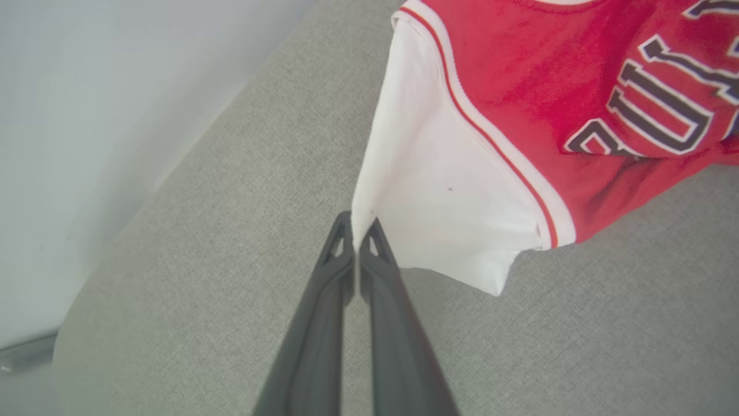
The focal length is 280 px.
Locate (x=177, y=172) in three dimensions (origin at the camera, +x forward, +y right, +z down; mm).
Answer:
(296, -202, -26)

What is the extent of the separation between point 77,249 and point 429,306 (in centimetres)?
59.8

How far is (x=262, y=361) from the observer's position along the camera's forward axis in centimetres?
23.2

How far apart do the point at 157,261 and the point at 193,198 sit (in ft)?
0.239

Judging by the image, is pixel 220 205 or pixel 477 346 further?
pixel 220 205

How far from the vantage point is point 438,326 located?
0.207 m

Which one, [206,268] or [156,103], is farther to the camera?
[156,103]

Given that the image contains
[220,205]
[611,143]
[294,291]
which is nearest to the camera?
[611,143]

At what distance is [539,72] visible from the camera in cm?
18.9

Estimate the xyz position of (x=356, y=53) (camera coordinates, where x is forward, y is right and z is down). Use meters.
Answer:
(0.261, -0.010, -0.133)

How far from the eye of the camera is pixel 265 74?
11.35 inches

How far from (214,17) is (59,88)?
0.193 metres

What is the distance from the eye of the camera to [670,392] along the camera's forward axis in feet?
0.595

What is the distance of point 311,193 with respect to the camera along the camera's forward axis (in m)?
0.245

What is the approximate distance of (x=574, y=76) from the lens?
19.3 centimetres

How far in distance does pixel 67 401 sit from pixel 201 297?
0.241m

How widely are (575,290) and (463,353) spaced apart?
0.300 ft

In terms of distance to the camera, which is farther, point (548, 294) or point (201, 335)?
point (201, 335)

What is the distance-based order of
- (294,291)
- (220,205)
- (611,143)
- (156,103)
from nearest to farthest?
(611,143) → (294,291) → (220,205) → (156,103)

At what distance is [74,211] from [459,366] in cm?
56.0

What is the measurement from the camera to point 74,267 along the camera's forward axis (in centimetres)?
48.2

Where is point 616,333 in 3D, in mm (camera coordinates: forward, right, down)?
(188, 174, 95)

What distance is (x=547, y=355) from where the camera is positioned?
0.635 ft
